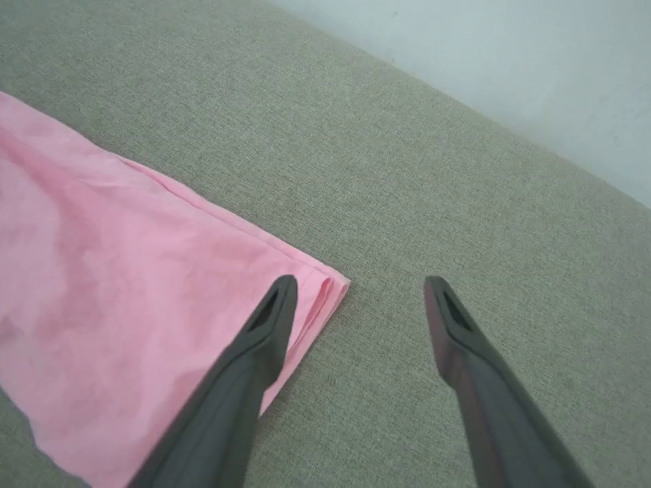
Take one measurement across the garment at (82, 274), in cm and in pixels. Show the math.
Actual span ≈ 15.9 cm
Edge pixels: (12, 400), (144, 166)
Apparent span = √((144 − 12)² + (400 − 166)²) = 269 px
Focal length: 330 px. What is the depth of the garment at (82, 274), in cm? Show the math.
Distance = focal length × actual span / apparent span = 330 × 15.9 / 269 = 19.5 cm
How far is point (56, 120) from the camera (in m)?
0.234
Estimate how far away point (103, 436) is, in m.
0.170
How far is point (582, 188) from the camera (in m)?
0.359
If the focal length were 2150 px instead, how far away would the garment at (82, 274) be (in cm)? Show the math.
Distance = focal length × actual span / apparent span = 2150 × 15.9 / 269 = 127.1 cm
